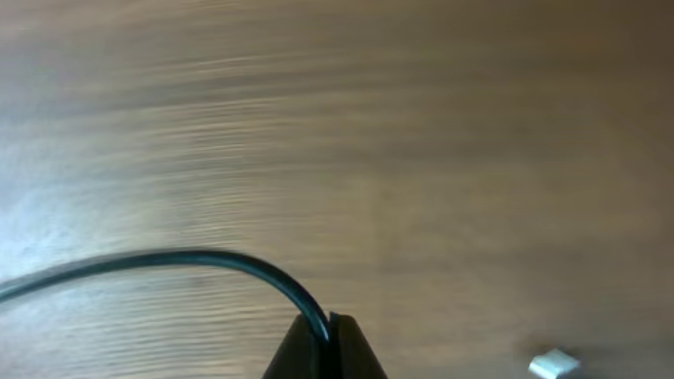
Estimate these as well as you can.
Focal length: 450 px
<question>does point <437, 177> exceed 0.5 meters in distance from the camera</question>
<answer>no</answer>
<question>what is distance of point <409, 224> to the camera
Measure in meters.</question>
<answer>From the viewpoint of this photo, point <409, 224> is 0.238 meters away.</answer>
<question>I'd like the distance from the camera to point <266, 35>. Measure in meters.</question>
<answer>Point <266, 35> lies at roughly 0.255 meters from the camera.</answer>
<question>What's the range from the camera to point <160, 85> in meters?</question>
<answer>Relative to the camera, point <160, 85> sits at a depth of 0.251 meters.</answer>
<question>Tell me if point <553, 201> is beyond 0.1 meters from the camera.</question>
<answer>yes</answer>
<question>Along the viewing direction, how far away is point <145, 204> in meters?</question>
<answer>Relative to the camera, point <145, 204> sits at a depth of 0.241 meters.</answer>
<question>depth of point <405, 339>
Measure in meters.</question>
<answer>From the lens, point <405, 339> is about 0.229 meters away.</answer>
